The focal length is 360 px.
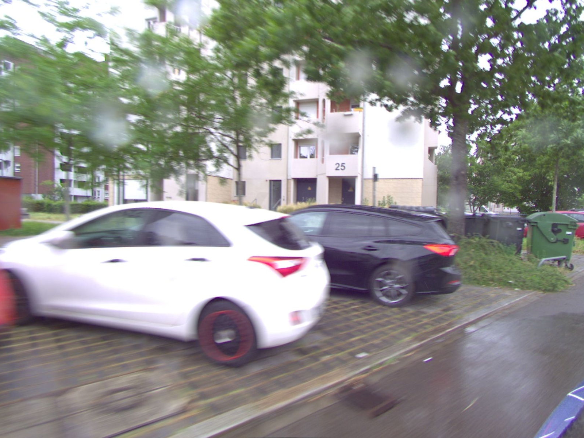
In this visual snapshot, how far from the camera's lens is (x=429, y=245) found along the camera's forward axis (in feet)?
17.8

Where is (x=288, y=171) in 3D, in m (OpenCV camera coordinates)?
(-0.25, -3.33, 26.14)

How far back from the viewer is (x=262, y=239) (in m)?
3.48

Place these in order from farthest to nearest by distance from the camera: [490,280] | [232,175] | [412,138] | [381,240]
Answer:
[232,175] > [412,138] > [490,280] > [381,240]

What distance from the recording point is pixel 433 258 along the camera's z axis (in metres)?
5.38

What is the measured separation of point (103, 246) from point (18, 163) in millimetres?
72455

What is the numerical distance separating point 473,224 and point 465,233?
1.76 m

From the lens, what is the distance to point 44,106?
565cm

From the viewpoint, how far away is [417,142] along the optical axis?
23.2 meters

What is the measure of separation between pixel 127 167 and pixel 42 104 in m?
4.80

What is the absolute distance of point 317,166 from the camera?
24728 millimetres

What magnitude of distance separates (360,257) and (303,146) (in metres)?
22.5

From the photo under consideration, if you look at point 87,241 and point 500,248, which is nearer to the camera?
point 87,241

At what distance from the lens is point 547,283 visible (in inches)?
285

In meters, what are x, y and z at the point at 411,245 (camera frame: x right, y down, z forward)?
(1.79, 0.38, 5.44)

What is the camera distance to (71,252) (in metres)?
3.90

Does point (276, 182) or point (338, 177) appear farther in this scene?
point (276, 182)

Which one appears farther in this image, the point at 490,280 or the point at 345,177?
the point at 345,177

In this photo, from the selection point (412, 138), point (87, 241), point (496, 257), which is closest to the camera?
point (87, 241)

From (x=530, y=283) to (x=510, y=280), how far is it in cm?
34

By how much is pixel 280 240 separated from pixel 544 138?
15.6 m

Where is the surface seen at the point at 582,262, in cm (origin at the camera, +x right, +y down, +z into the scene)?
(835, 119, 1051)

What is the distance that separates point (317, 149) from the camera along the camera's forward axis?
25462mm
